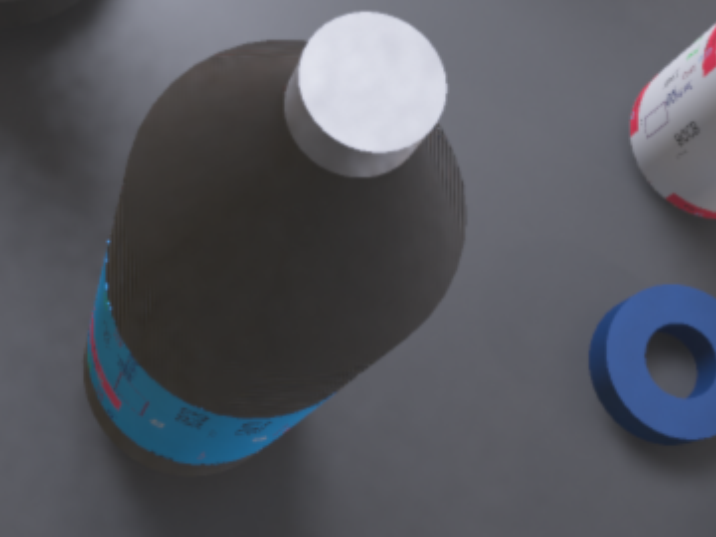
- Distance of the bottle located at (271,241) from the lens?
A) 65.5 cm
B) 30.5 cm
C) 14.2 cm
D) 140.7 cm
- B) 30.5 cm
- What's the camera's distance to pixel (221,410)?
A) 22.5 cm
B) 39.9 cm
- B) 39.9 cm
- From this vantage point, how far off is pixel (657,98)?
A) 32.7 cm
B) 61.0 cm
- B) 61.0 cm
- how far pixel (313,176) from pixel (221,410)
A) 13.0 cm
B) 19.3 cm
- A) 13.0 cm
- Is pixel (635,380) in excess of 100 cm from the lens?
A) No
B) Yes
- A) No
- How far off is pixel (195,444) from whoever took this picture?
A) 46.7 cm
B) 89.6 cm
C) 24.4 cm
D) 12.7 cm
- A) 46.7 cm
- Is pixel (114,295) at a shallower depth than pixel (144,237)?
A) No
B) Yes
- A) No
